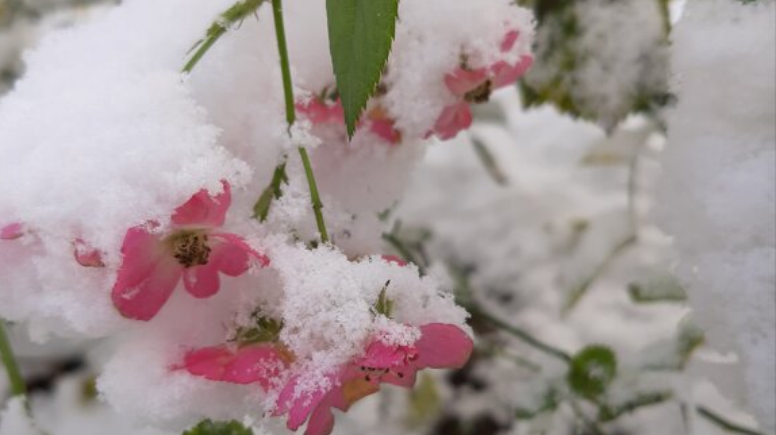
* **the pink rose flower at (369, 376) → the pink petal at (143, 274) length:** 1.4 inches
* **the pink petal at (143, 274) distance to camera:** 6.9 inches
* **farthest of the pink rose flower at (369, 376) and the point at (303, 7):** the point at (303, 7)
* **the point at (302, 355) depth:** 6.7 inches
